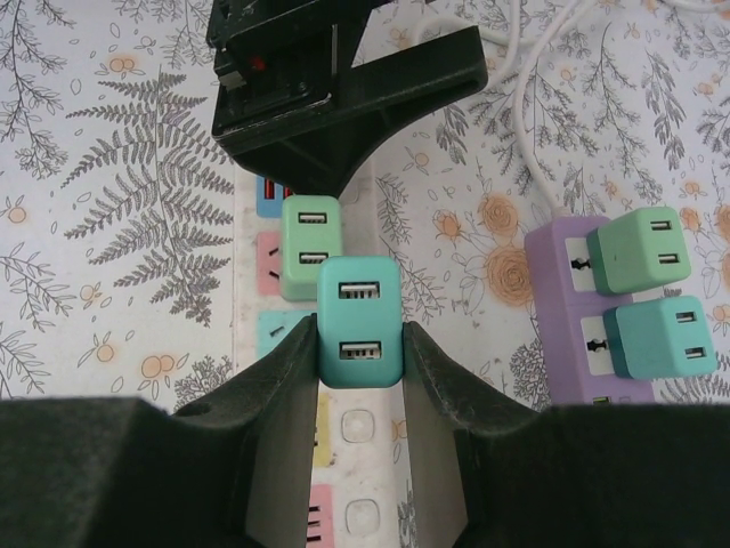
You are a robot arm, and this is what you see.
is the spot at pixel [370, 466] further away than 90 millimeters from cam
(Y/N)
Y.

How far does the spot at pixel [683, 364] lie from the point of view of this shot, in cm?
Roughly 22.0 centimeters.

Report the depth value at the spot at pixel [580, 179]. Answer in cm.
About 32.7 centimeters.

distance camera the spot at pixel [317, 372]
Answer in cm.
Roughly 11.7 centimeters from the viewpoint.

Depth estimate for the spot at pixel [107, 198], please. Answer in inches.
I'd say 9.9 inches.

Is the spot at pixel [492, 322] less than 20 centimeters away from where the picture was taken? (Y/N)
N.

